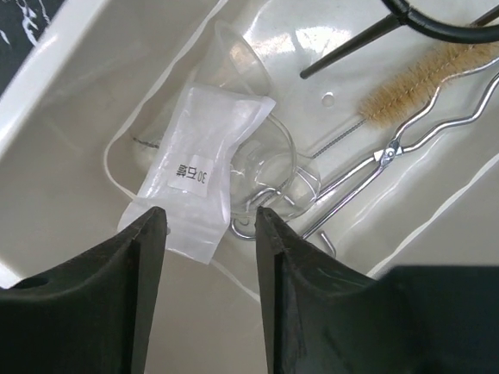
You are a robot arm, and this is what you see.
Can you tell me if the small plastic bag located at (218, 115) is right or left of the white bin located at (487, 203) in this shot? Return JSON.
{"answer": "left"}
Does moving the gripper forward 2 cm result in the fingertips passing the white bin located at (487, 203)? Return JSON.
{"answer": false}
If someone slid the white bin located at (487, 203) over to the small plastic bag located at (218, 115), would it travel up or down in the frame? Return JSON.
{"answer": "up"}
